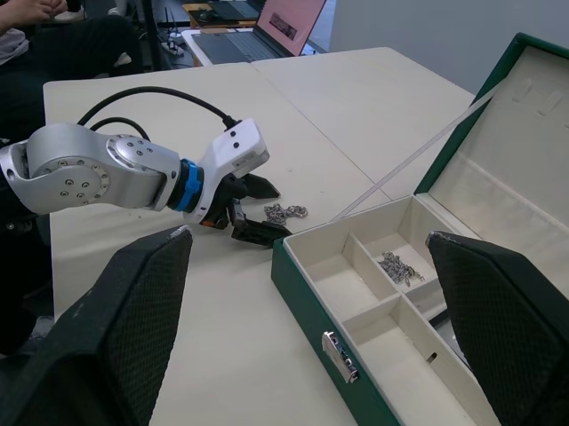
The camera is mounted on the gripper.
Q: Quick one: depth of pixel (x=553, y=101), in metres?
A: About 0.280 metres.
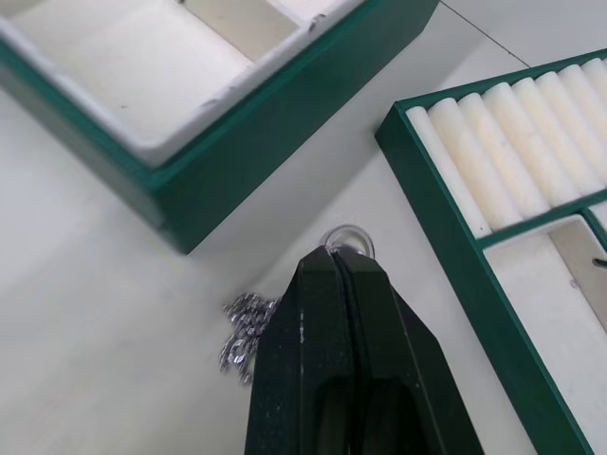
Q: Quick one: depth of pixel (x=67, y=406), in metres?
A: About 0.114 metres.
